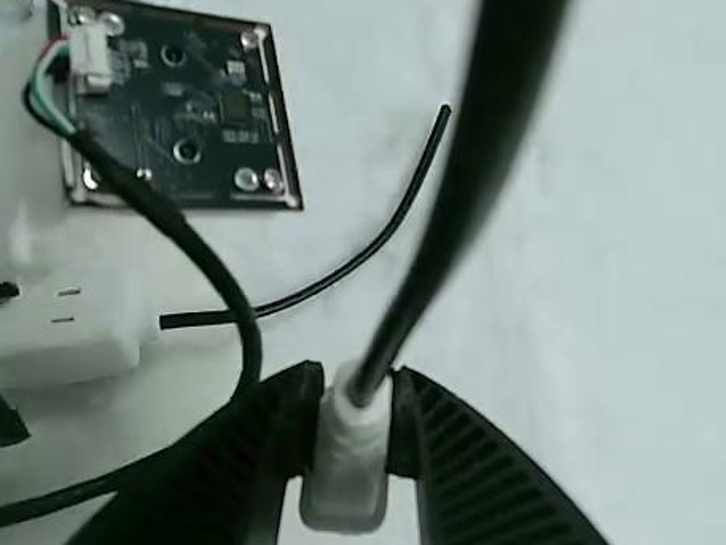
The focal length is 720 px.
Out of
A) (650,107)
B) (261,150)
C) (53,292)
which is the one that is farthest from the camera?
(650,107)

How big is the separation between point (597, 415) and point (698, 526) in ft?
0.142

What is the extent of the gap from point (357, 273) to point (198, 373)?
0.194 feet

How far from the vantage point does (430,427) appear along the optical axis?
11.6cm

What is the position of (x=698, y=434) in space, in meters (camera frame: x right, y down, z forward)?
(0.104, 0.050, 0.218)

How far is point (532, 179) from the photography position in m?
0.241

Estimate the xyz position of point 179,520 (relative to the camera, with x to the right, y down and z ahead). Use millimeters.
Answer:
(-23, 32, 92)

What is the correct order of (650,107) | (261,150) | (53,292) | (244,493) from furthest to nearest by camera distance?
(650,107) → (53,292) → (261,150) → (244,493)

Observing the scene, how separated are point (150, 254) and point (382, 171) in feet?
0.265

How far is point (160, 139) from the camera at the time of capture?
0.385ft

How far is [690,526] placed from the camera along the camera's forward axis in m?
0.211

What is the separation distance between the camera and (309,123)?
247 mm

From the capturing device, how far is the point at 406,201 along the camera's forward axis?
0.237 m

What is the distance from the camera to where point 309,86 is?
0.824 feet

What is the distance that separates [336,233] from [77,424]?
0.325 ft

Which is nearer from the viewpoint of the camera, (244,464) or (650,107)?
(244,464)

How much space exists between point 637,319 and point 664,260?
2.2 centimetres

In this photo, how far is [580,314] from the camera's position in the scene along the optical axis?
228 millimetres

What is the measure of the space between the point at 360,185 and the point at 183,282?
0.216 ft

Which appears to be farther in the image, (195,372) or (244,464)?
(195,372)

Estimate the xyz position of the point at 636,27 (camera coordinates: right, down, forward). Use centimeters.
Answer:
(9.7, -8.7, 25.6)

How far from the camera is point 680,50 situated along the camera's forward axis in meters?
0.253
